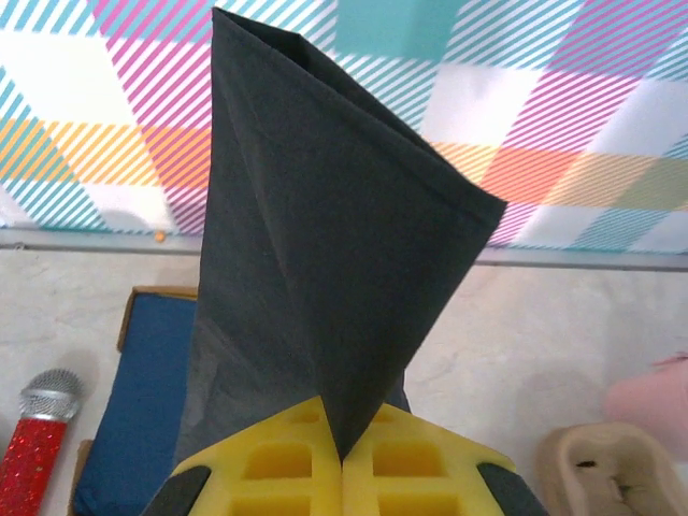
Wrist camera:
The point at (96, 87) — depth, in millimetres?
~354 millimetres
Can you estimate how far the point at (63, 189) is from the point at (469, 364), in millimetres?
~497 millimetres
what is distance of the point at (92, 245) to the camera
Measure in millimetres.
~521 millimetres
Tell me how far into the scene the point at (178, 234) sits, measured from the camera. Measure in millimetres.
~545 millimetres
